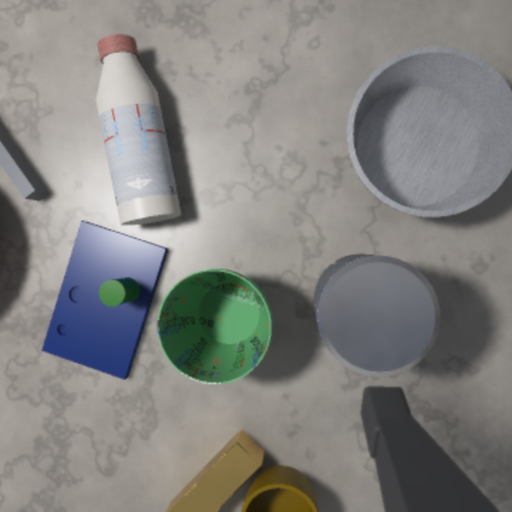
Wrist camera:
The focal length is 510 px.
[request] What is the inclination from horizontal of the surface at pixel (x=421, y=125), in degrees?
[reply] about 0 deg
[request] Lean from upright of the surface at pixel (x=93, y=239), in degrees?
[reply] about 90 deg
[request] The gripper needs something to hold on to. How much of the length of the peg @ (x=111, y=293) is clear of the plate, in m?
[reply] about 0.035 metres
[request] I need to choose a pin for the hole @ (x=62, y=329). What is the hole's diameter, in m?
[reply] about 0.009 metres
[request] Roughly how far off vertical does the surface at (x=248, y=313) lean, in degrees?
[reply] about 90 deg
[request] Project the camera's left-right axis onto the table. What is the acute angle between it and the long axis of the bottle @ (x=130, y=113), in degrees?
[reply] about 79 deg
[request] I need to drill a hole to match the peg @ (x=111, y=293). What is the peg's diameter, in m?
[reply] about 0.020 metres
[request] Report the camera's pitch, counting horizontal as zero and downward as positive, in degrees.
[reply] about 85 deg
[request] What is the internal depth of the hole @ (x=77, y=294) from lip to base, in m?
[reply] about 0.004 metres
